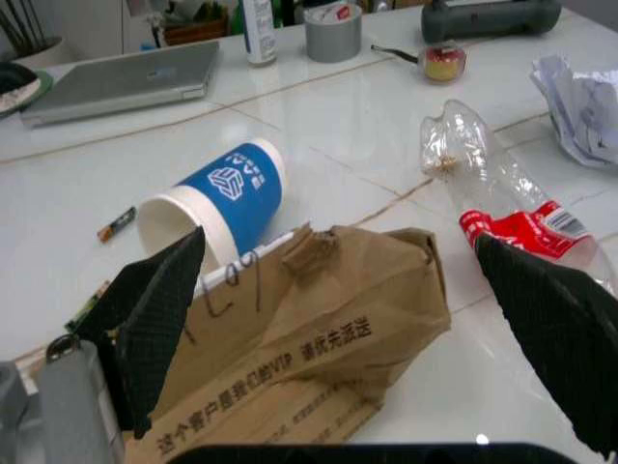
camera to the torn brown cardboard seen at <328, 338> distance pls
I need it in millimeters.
175 mm
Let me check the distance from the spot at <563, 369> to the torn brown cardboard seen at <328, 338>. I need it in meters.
0.111 m
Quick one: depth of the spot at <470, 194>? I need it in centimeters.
28.1 cm
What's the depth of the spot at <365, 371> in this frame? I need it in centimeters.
17.7 cm
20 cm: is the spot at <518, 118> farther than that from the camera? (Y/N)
Y
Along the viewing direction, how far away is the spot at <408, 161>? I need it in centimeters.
35.0 cm
